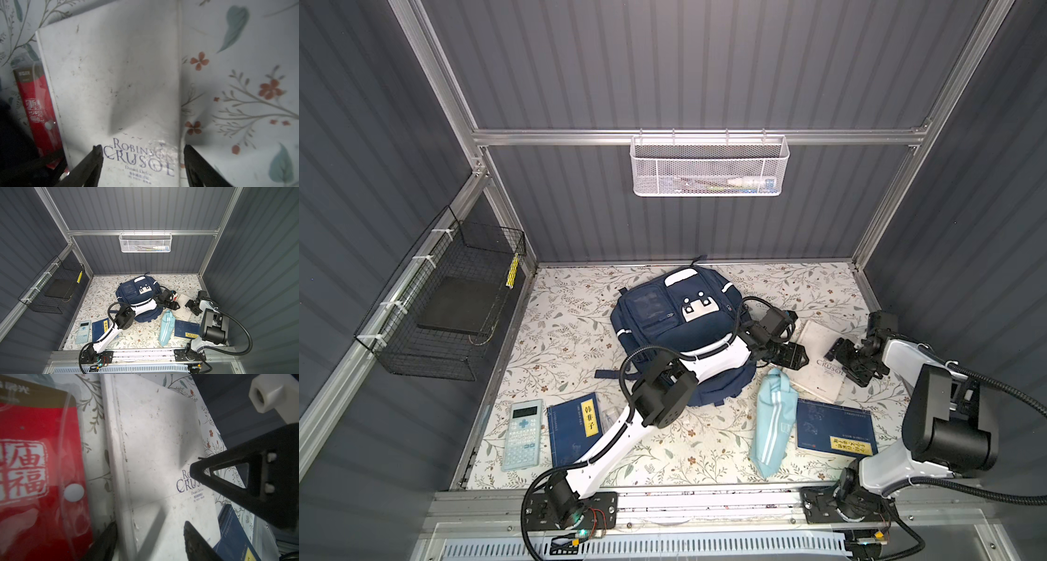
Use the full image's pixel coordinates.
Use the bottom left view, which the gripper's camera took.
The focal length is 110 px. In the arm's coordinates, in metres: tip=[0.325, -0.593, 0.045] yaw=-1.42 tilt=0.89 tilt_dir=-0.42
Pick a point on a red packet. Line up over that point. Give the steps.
Red packet: at (32, 455)
Spot straight below the gripper: (146, 527)
Offset right in the picture ≈ -0.084 m
Offset up in the picture ≈ 0.051 m
Picture right, in the arm's axes = (cos(yaw), sin(yaw)) = (cos(-1.42), sin(-1.42)) = (0.150, -0.989)
Picture up, in the arm's axes = (-sin(yaw), cos(yaw)) = (0.989, 0.150)
Move = offset right × picture right + offset up × picture up = -0.084 × (0.150, -0.989) + 0.051 × (0.989, 0.150) = (0.038, 0.091) m
New position = tip + move = (0.325, -0.593) + (0.038, 0.091) = (0.363, -0.502) m
Length of the move = √(0.038² + 0.091²) = 0.099 m
Lined up already (within 0.02 m)? 0.099 ≥ 0.02, so no
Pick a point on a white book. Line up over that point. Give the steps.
White book: at (153, 446)
Spot straight below the gripper: (146, 527)
Offset right in the picture ≈ 0.009 m
Offset up in the picture ≈ 0.077 m
Picture right, in the arm's axes = (cos(yaw), sin(yaw)) = (cos(-1.42), sin(-1.42)) = (0.150, -0.989)
Picture up, in the arm's axes = (-sin(yaw), cos(yaw)) = (0.989, 0.150)
Move = offset right × picture right + offset up × picture up = 0.009 × (0.150, -0.989) + 0.077 × (0.989, 0.150) = (0.078, 0.003) m
New position = tip + move = (0.325, -0.593) + (0.078, 0.003) = (0.403, -0.590) m
Length of the move = √(0.078² + 0.003²) = 0.078 m
Lined up already (within 0.02 m)? 0.078 ≥ 0.02, so no
